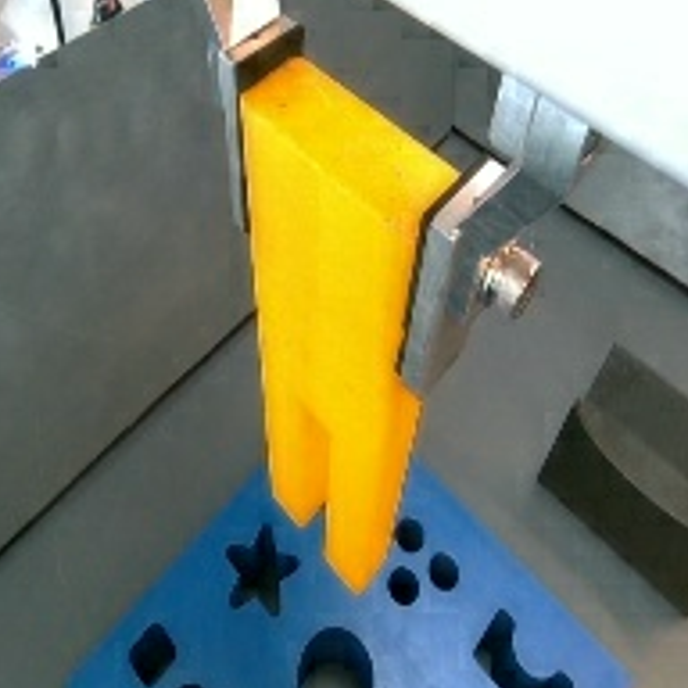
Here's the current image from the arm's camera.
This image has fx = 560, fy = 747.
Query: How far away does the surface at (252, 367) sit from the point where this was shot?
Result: 47.2 centimetres.
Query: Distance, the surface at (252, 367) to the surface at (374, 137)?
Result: 35.4 centimetres.
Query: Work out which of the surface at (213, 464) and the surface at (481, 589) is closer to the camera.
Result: The surface at (481, 589).
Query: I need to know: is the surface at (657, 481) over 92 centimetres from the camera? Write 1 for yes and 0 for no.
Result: 0
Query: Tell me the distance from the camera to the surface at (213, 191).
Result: 47.2 centimetres.
